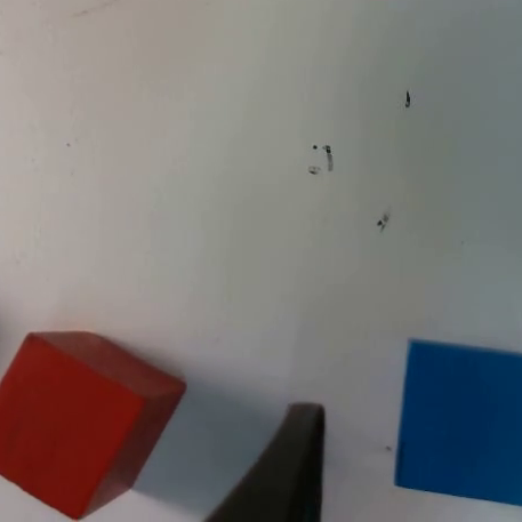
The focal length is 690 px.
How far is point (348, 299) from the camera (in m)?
0.291
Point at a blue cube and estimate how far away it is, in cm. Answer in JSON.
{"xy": [472, 423], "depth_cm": 23.6}
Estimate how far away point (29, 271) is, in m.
0.301
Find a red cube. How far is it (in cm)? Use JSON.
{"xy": [79, 420], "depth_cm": 24.3}
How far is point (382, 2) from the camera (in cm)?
30.0
